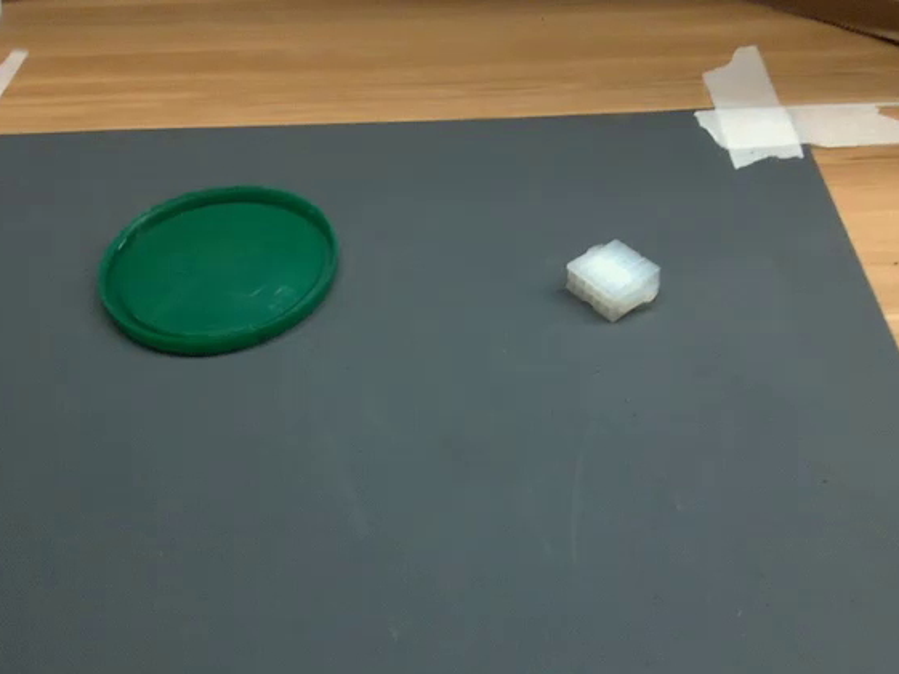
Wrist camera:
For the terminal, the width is 30 mm.
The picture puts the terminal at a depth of 346 mm.
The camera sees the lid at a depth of 370 mm.
